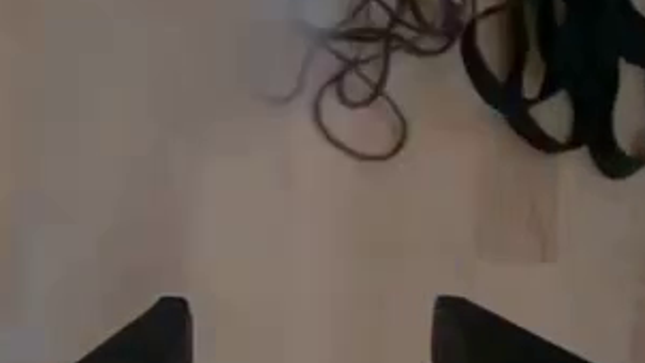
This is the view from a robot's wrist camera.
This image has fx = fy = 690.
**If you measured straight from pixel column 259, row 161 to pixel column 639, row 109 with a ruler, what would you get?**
7.7 inches.

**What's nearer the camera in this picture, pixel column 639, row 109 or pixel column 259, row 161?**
Pixel column 259, row 161.

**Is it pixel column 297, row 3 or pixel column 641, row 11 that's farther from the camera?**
Pixel column 641, row 11.

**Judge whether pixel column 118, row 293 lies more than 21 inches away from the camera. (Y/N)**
N.

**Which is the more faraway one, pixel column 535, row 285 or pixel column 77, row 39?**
Pixel column 535, row 285.

